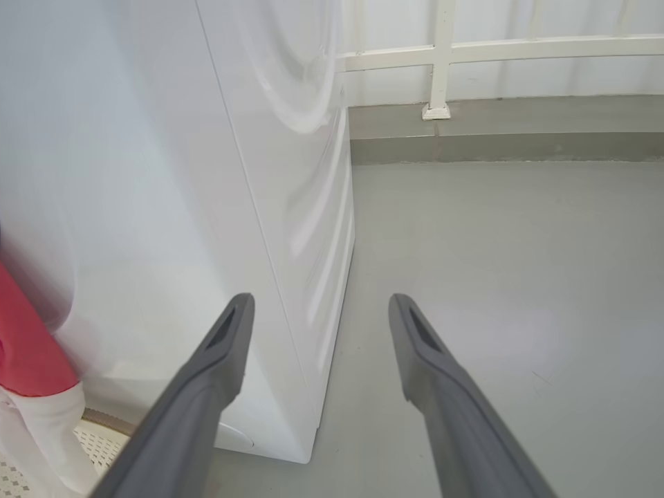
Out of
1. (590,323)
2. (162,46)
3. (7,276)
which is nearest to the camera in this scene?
(162,46)

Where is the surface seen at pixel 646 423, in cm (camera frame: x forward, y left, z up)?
(42.5, -40.5, -22.4)

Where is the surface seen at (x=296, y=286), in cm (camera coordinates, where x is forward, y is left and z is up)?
(31.1, 3.4, -3.5)

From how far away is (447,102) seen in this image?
119.1 cm

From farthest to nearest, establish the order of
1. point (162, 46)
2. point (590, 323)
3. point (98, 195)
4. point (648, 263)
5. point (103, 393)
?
1. point (648, 263)
2. point (590, 323)
3. point (103, 393)
4. point (98, 195)
5. point (162, 46)

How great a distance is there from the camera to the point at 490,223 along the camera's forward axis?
0.78 m

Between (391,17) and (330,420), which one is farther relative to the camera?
(391,17)

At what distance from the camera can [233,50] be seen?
18.3cm

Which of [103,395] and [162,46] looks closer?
[162,46]

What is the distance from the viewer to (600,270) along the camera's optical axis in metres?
0.64

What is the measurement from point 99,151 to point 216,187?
0.169ft

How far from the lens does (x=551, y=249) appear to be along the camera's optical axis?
69.7 centimetres

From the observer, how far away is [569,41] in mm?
934

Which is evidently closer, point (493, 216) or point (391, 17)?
point (493, 216)

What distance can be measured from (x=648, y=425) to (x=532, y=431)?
0.15 m

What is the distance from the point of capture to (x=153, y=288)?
197 mm

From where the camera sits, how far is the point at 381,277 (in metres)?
0.67

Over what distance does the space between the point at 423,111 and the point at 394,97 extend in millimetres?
132

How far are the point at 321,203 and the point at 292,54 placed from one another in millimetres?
159

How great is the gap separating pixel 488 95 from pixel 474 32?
0.707ft

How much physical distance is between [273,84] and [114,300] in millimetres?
182

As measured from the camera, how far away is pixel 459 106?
3.769 feet

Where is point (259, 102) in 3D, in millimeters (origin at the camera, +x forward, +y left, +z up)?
(218, 46, 92)
